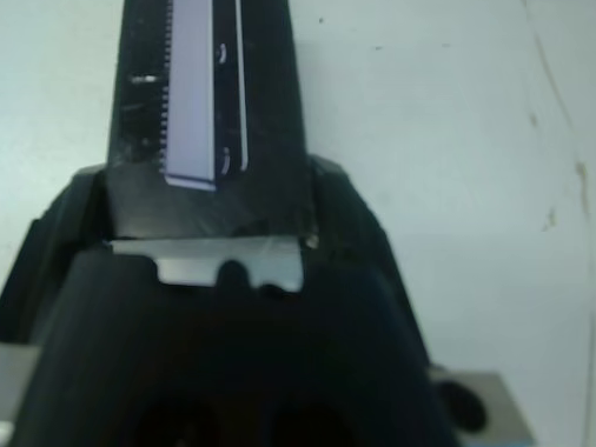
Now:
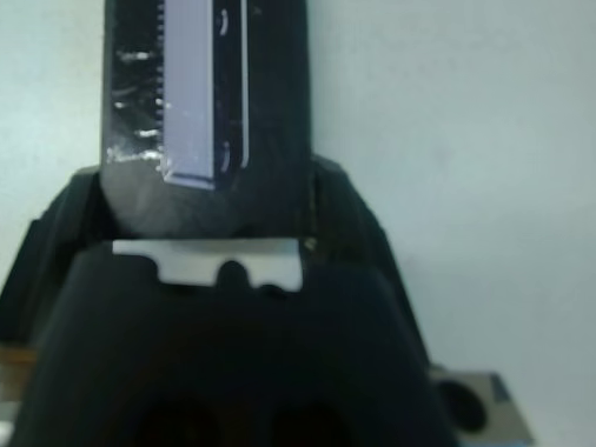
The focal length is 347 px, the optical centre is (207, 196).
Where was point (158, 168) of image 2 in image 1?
moved
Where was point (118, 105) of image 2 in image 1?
moved
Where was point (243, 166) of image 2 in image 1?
moved
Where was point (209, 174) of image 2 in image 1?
moved
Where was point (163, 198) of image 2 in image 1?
moved
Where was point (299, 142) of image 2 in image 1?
moved
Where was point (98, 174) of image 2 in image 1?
on the gripper
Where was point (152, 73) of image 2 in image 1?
moved
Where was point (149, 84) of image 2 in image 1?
moved
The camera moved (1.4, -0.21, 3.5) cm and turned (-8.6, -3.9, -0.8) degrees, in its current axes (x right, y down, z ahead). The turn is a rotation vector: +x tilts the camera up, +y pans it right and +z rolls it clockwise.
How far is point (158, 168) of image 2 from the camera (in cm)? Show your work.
Same point in image 1: it moved, so can't triangulate
Estimated depth ≈ 9.6 cm
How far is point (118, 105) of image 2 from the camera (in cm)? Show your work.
Same point in image 1: it moved, so can't triangulate
Estimated depth ≈ 9.9 cm
